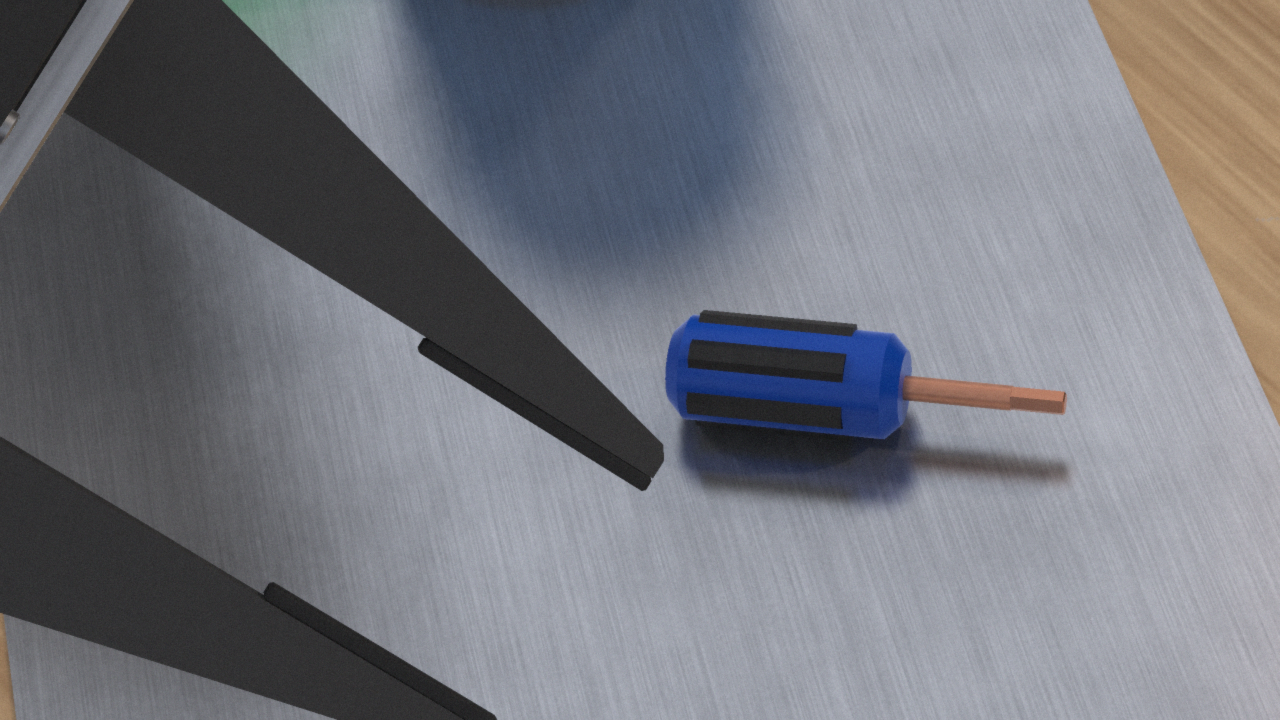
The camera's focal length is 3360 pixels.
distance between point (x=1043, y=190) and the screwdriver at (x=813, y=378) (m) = 0.077
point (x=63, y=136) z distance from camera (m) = 0.716
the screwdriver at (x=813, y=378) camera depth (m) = 0.623
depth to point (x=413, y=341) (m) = 0.667
